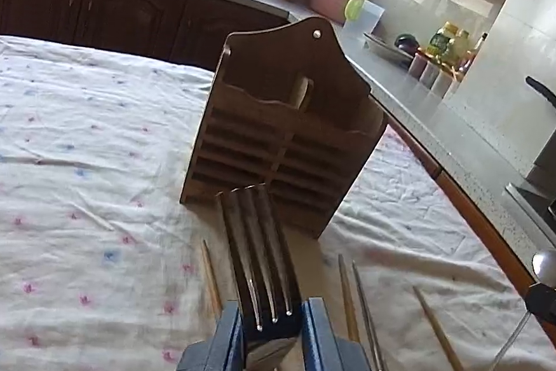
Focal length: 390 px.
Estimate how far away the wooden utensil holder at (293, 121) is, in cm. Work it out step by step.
Real size: about 14.2 cm
Edges: (208, 98), (376, 143)
Size in the image = sqrt((376 - 208)^2 + (143 - 98)^2) = 174 px
Distance from the camera = focal length * real size / size in the image = 390 * 14.2 / 174 = 31.8 cm
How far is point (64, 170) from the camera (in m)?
0.312
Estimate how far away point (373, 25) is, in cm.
133.7
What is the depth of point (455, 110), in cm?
97.8
